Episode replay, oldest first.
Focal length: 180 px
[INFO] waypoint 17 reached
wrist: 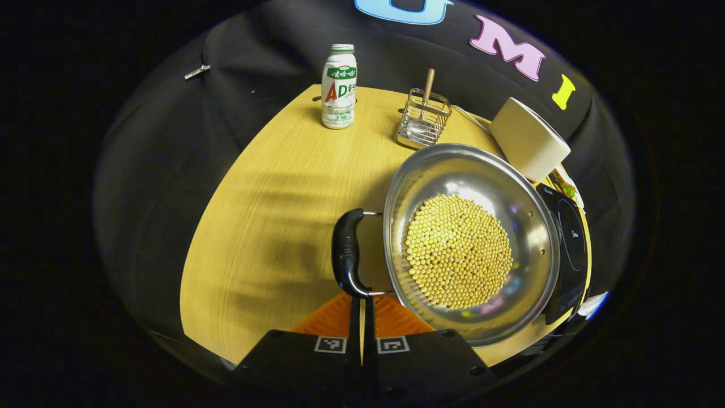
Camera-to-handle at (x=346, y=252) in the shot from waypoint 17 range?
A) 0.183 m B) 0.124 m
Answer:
B)
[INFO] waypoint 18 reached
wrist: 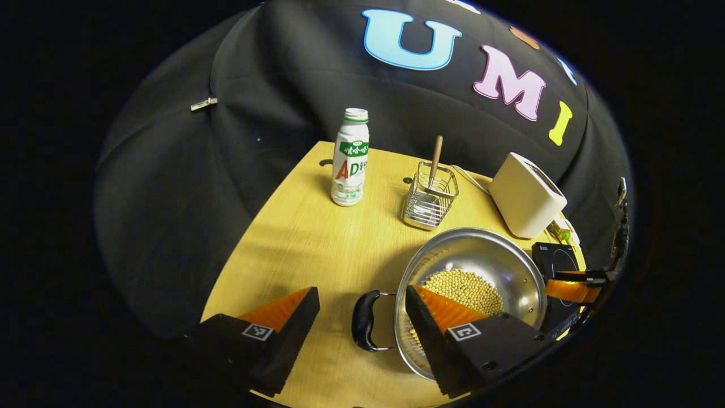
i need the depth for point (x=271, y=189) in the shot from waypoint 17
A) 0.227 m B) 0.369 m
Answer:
A)
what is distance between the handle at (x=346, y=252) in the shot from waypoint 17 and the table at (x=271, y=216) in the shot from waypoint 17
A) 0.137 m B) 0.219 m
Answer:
A)
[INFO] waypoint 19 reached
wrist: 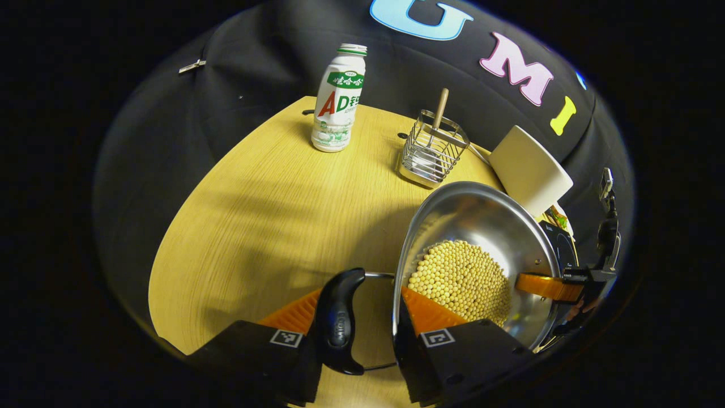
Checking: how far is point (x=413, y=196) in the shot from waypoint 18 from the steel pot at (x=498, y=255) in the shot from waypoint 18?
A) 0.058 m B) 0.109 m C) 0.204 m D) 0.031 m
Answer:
C)
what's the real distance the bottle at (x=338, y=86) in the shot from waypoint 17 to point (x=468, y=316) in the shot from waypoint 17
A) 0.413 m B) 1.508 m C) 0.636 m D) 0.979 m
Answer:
A)
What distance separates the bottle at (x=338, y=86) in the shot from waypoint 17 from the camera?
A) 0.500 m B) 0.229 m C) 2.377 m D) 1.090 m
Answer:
B)
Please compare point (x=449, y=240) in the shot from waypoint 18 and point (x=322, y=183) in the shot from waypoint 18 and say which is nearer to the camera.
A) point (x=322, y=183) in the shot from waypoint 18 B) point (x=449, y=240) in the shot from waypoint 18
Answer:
B)
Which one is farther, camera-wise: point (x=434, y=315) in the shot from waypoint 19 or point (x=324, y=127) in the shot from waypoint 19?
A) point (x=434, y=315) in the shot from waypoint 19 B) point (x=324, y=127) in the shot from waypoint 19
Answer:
B)
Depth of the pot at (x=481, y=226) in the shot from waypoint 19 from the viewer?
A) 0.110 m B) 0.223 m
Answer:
B)
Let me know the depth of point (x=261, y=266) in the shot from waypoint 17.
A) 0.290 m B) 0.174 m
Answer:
B)
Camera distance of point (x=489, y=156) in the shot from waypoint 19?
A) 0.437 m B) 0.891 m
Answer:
A)
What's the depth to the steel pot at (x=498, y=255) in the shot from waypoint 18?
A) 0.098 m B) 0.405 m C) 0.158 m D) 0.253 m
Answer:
D)
